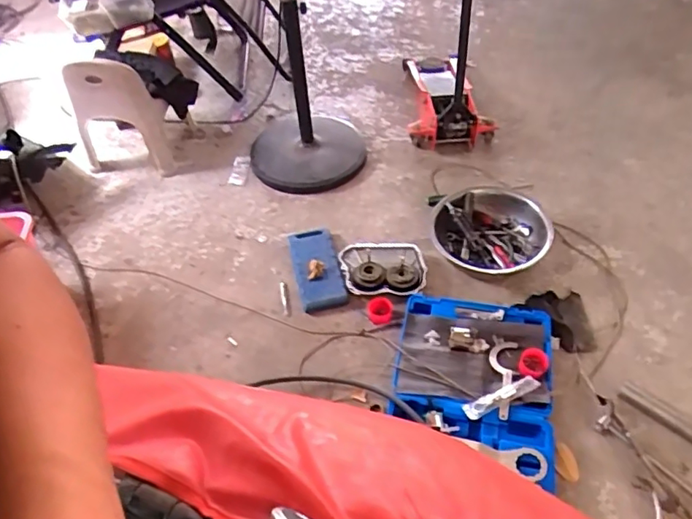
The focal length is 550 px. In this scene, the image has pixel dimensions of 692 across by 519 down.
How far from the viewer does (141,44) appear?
2.423 m

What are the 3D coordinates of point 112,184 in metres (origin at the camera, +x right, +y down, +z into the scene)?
(-0.899, -0.288, 2.132)

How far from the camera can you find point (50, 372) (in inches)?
9.66

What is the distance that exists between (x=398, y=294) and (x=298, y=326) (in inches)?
12.56

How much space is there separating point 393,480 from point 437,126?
1781 mm

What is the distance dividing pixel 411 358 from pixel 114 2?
1607mm

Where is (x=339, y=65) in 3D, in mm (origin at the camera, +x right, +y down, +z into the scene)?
(-29, -902, 2575)

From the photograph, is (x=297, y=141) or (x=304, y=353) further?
(x=297, y=141)

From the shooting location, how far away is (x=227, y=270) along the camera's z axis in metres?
1.827

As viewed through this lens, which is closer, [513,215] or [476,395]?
[476,395]

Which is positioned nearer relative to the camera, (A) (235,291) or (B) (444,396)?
(B) (444,396)

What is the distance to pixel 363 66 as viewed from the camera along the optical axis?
254.2 centimetres

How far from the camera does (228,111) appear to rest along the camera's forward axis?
2.369m

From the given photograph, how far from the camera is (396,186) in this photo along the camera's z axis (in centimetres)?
202.7

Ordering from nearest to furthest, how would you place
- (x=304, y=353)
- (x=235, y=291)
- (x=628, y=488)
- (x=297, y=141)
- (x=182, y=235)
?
(x=628, y=488) → (x=304, y=353) → (x=235, y=291) → (x=182, y=235) → (x=297, y=141)

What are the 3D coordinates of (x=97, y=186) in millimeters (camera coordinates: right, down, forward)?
(-961, -284, 2137)

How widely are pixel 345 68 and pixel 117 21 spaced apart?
1.003 m

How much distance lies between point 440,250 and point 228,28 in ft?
5.285

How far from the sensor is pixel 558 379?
4.985ft

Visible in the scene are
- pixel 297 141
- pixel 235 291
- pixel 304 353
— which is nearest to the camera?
pixel 304 353

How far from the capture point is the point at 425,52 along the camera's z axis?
8.306 ft

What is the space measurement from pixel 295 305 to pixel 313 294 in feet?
0.223

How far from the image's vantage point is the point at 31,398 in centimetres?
22.5
